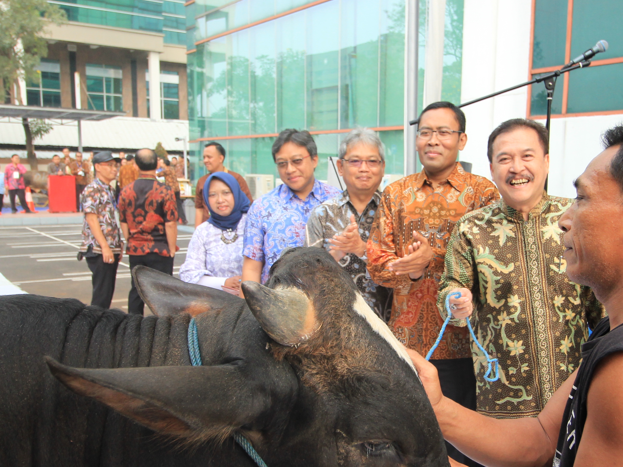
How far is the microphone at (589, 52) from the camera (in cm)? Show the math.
Opposite edges: (571, 64), (606, 40)
Physical size parallel to the image plane ≈ 35.5 cm
Size in the image = sqrt((606 - 571)^2 + (64 - 40)^2) = 42 px
Focal length ≈ 580 px
Depth = focal length * physical size / size in the image = 580 * 35.5 / 42 = 490.2 cm
